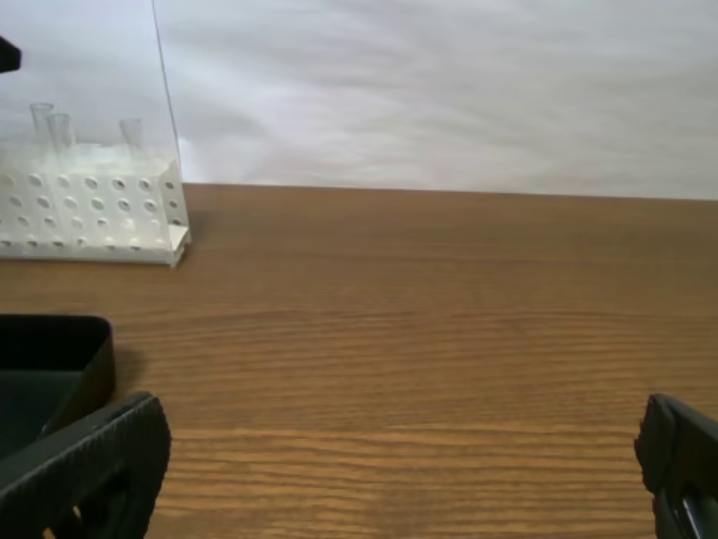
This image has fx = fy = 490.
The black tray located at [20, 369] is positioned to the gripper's left.
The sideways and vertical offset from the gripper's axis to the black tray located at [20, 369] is 26.3 centimeters to the left and 13.9 centimeters down.
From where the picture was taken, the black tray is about 33.0 centimeters away.
